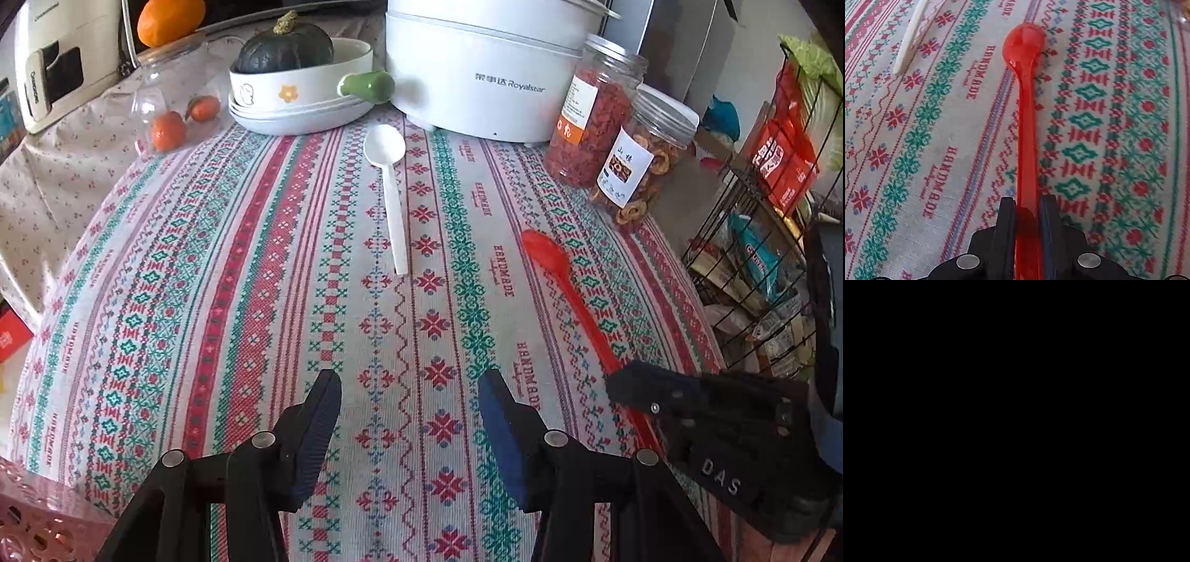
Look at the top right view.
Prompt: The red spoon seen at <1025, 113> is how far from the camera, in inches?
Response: about 5.8 in

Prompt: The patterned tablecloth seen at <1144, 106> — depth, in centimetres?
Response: about 13.8 cm

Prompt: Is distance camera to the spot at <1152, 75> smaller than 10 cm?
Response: no

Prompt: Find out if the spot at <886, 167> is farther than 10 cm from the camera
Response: yes

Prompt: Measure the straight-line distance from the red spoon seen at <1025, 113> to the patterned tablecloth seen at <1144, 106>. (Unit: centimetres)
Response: about 6.2 cm

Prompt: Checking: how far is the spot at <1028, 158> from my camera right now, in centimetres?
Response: about 13.6 cm

